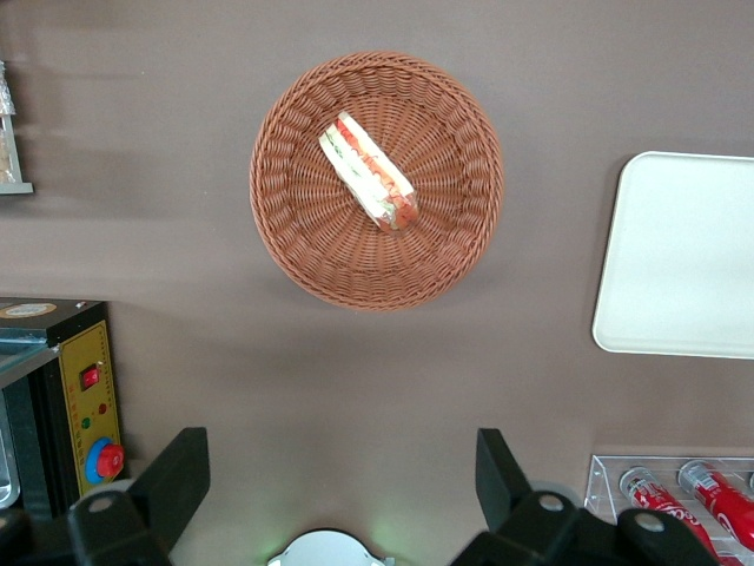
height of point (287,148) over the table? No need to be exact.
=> 0.02 meters
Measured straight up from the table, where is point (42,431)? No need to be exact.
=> 0.13 meters
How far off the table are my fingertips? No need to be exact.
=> 0.45 meters
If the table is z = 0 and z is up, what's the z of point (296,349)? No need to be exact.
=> 0.00 meters
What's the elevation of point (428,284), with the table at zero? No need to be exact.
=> 0.04 meters
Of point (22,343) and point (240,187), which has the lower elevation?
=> point (240,187)
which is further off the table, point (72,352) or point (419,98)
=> point (72,352)
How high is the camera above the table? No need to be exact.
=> 0.60 meters
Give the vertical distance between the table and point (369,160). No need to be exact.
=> 0.09 meters
